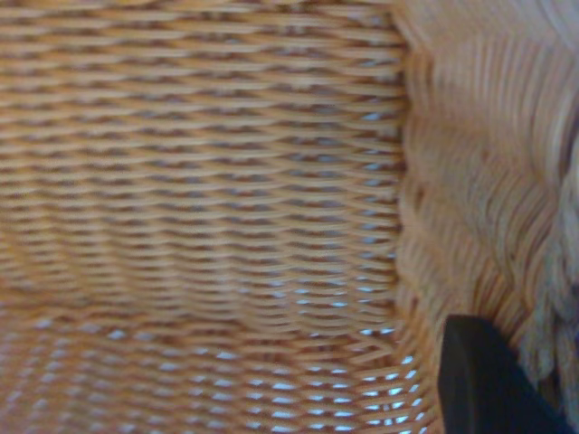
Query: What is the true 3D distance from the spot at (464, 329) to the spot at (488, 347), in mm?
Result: around 10 mm
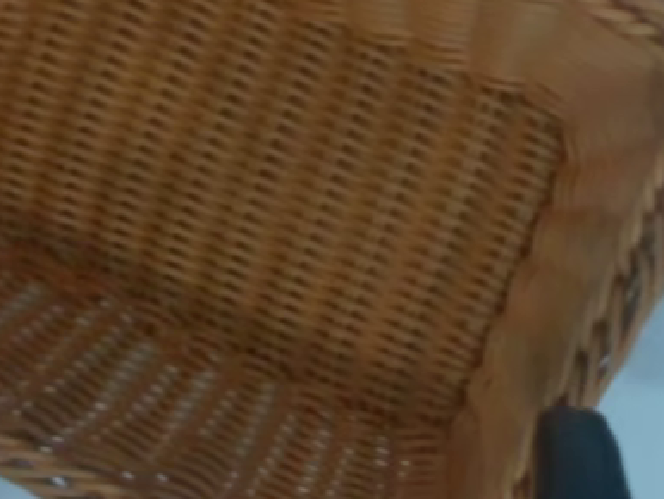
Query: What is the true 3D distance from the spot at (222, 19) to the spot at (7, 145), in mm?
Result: around 95 mm
